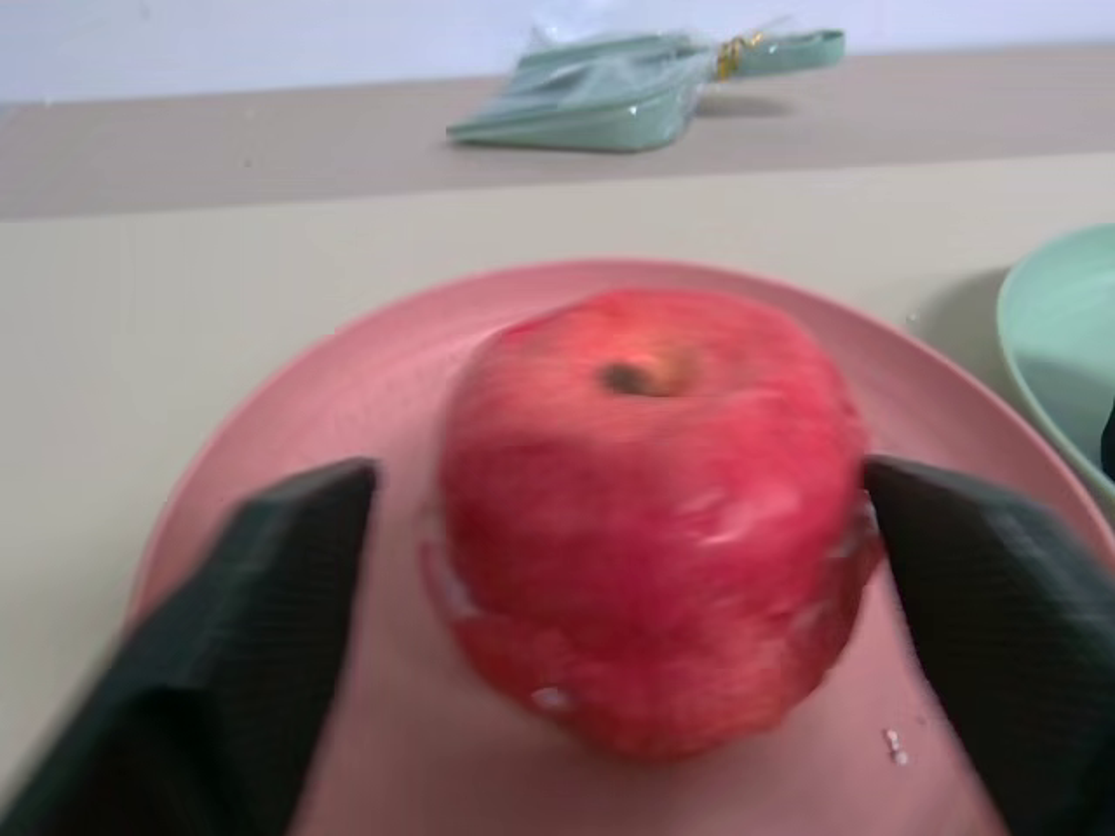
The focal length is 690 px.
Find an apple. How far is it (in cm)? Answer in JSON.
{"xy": [652, 565], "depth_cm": 8.3}
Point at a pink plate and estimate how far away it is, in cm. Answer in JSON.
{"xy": [497, 761], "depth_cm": 10.2}
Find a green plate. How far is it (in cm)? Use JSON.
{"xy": [1058, 291], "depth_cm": 22.2}
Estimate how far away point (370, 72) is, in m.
0.47
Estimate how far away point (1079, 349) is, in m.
0.21
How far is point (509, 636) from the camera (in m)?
0.10
